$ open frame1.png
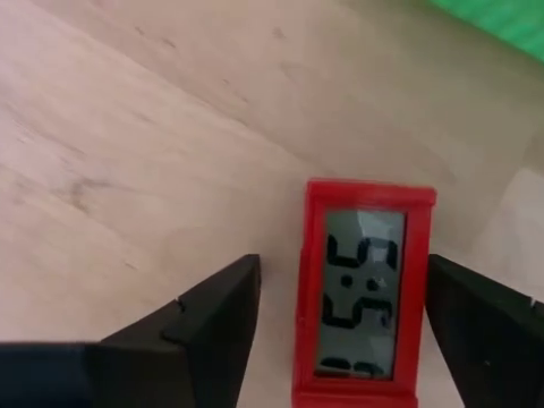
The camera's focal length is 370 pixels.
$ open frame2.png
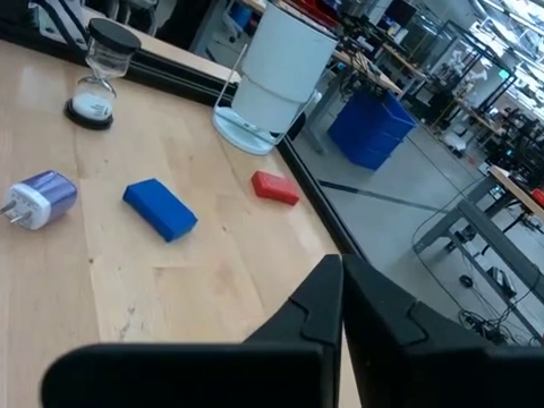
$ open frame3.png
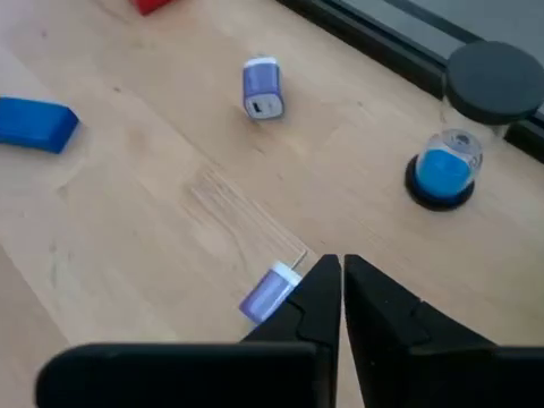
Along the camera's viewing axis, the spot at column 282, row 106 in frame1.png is 113 mm out.
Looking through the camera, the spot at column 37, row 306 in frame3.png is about 242 mm away.
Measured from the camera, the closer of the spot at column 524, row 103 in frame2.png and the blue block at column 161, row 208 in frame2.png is the blue block at column 161, row 208 in frame2.png.
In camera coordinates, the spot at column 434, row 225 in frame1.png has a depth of 110 mm.
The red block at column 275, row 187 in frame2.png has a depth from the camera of 484 mm.
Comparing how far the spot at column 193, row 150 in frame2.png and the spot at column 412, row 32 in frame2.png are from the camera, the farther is the spot at column 412, row 32 in frame2.png.
